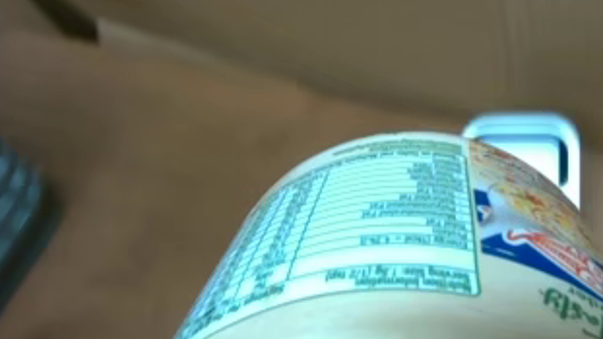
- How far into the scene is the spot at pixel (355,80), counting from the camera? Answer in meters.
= 0.614
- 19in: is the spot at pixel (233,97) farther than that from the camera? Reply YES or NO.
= YES
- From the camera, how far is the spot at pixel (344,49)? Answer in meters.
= 0.576
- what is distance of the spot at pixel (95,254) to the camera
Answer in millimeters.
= 660
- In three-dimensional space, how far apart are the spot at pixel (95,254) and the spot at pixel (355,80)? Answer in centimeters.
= 30.6
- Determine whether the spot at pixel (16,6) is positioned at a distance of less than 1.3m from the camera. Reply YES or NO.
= YES
